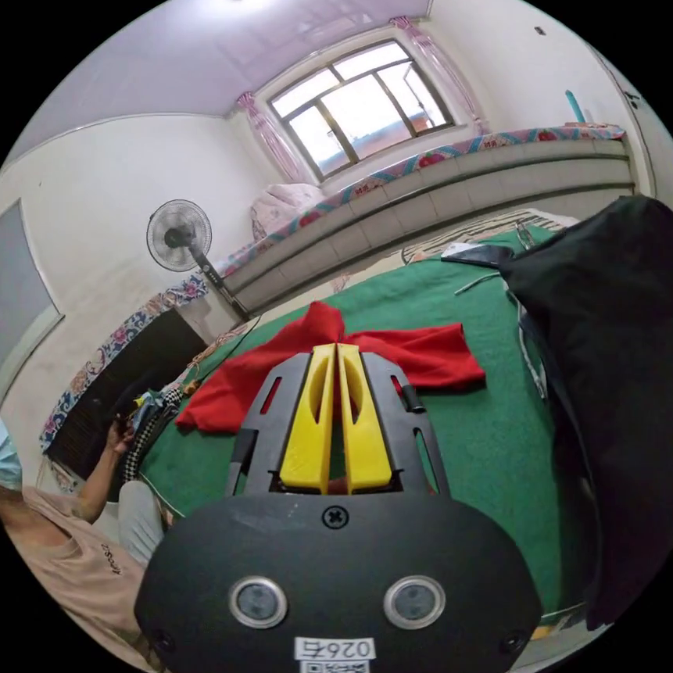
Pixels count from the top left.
* **the spot at (507, 198) depth estimate:** 0.93 metres
* **distance from camera to the spot at (263, 229):** 2.42 metres
* **dist the spot at (456, 395) to the spot at (393, 448):** 0.25 metres
* **nearest pick (the spot at (174, 310), the spot at (288, 191)):** the spot at (174, 310)
* **measured depth of the spot at (277, 293):** 1.81 metres
* **excess range of the spot at (456, 395) relative to the spot at (393, 448):** 0.20 metres
